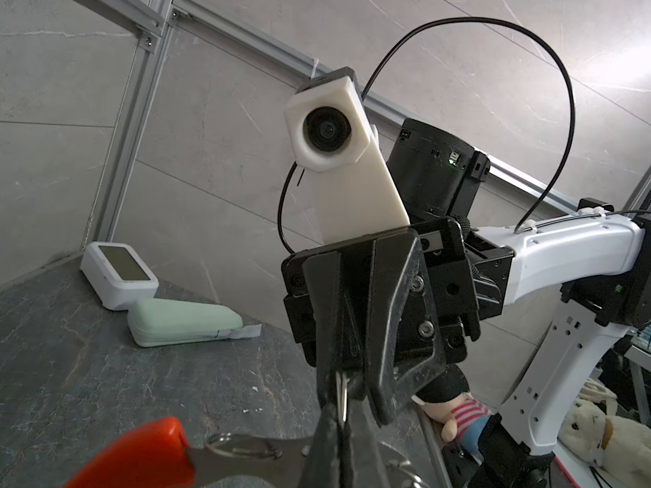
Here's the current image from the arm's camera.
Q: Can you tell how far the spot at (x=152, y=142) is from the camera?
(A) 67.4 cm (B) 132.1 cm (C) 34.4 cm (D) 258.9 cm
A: (A) 67.4 cm
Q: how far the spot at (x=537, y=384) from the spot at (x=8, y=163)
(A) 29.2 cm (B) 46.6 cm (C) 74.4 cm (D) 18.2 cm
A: (C) 74.4 cm
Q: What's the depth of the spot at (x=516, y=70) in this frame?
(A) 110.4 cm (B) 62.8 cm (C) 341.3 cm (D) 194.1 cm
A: (B) 62.8 cm
